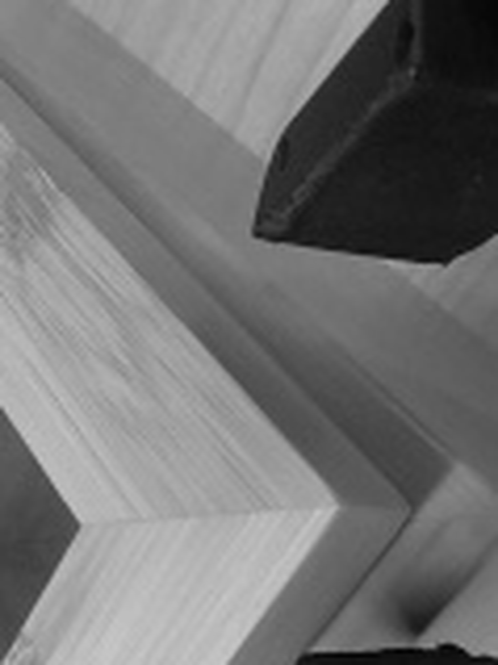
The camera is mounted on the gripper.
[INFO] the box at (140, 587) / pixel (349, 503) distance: 2.4 cm
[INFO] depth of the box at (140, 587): 8.4 cm
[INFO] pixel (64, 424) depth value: 9.4 cm
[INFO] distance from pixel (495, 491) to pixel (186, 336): 3.4 cm
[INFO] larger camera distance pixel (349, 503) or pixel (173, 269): Pixel (173, 269)
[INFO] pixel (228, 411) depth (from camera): 8.1 cm
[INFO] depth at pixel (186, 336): 8.6 cm
